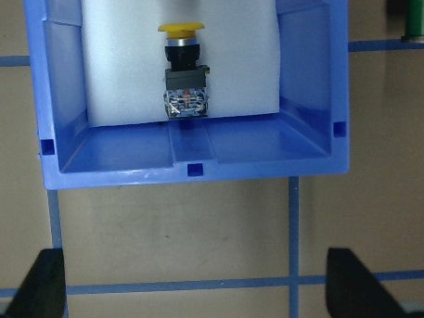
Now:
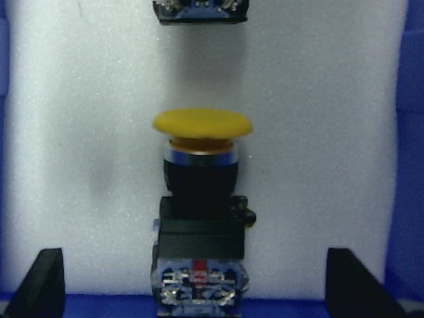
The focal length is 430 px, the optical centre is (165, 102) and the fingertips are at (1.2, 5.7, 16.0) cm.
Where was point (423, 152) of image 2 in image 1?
[288, 32]
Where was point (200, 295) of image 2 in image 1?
[188, 106]
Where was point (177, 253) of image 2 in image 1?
[175, 87]
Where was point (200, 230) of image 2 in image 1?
[184, 75]
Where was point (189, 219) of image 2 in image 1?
[179, 71]
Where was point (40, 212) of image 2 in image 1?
[105, 84]
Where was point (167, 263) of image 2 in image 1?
[171, 93]
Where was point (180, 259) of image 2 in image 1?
[177, 90]
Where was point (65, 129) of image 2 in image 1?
[113, 40]
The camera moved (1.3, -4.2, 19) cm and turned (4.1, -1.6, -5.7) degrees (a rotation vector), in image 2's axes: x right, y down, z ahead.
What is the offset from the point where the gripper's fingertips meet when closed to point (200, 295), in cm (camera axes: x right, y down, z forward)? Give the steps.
Same point in image 1: (188, 106)
Lens distortion: small
With the camera's turn undone = (188, 106) rotated by (-4.1, 1.6, 5.7) degrees = (198, 140)
Shift in y = 140 - 295 = -155 px
Pixels from centre = 140 - 102 = 38 px
Depth = (focal length * move down - pixels from centre * move ahead) / shift = (430 * (-4.2) - 38 * 19) / (-155) = (-1806 - 722) / (-155) = -2528 / (-155) = 16.3 cm
Right of the camera = (x - centre x) * depth / focal length = (200 - 165) * 16.3 / 430 = 1.3 cm
Down from the camera = (y - centre y) * depth / focal length = (295 - 102) * 16.3 / 430 = 7.3 cm
From the fingertips = (right, down, depth) - fingertips = (1.3, 7.3, 16.3) - (1.2, 5.7, 16.0) = (0.1, 1.6, 0.3) cm
Would closing now pinch that exact spot? maybe
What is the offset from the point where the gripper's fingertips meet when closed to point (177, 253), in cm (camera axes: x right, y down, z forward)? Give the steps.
Same point in image 1: (175, 87)
Lens distortion: small
With the camera's turn undone = (175, 87) rotated by (-4.1, 1.6, 5.7) degrees = (187, 119)
Shift in y = 119 - 253 = -134 px
Pixels from centre = 119 - 102 = 17 px
Depth = (focal length * move down - pixels from centre * move ahead) / shift = (430 * (-4.2) - 17 * 19) / (-134) = (-1806 - 323) / (-134) = -2129 / (-134) = 15.9 cm
Right of the camera = (x - centre x) * depth / focal length = (177 - 165) * 15.9 / 430 = 0.4 cm
Down from the camera = (y - centre y) * depth / focal length = (253 - 102) * 15.9 / 430 = 5.6 cm
From the fingertips = (right, down, depth) - fingertips = (0.4, 5.6, 15.9) - (1.2, 5.7, 16.0) = (-0.8, -0.1, -0.1) cm
Would closing now pinch that exact spot? yes
